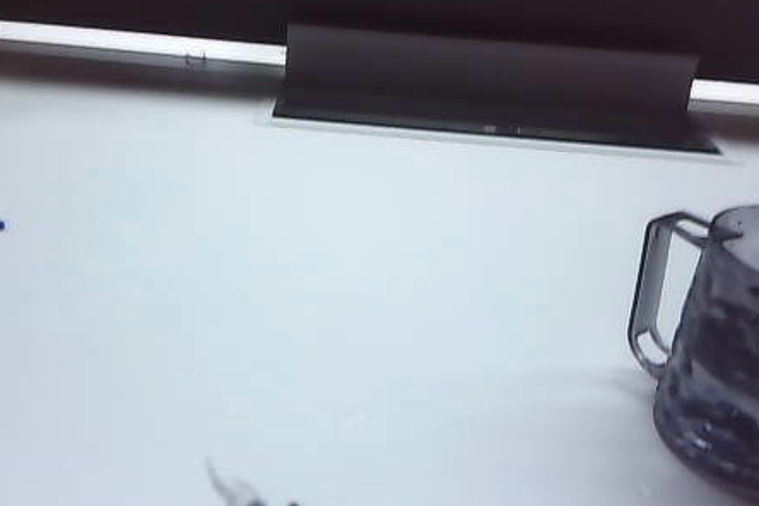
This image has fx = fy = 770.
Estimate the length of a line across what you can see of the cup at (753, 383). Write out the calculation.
True size ~ 12.1 cm
Endpoints: (753, 205), (753, 501)
Size in pixels = 501 - 205 = 296 px
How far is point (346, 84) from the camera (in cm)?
71.5
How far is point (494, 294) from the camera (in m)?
0.435
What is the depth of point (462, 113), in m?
0.679
